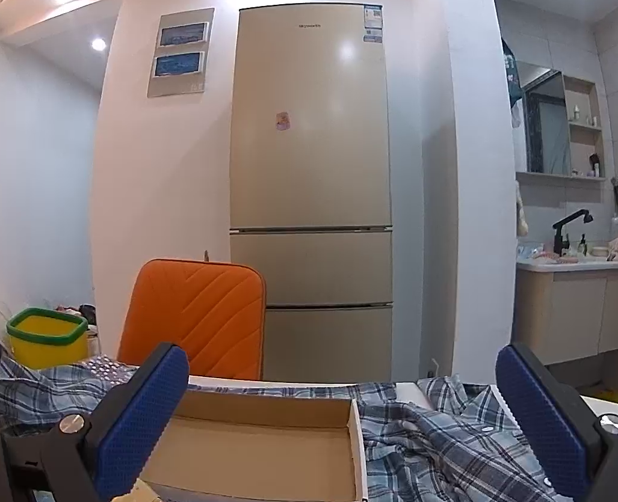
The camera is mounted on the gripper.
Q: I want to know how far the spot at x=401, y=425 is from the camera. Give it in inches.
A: approx. 15 inches
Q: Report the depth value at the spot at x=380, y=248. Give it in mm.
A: approx. 1169 millimetres
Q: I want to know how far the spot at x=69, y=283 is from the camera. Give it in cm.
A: approx. 291 centimetres
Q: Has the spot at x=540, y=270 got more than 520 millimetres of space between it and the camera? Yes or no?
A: yes
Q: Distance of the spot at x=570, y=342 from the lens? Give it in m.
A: approx. 1.23 metres
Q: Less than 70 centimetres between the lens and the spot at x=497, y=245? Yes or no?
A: no
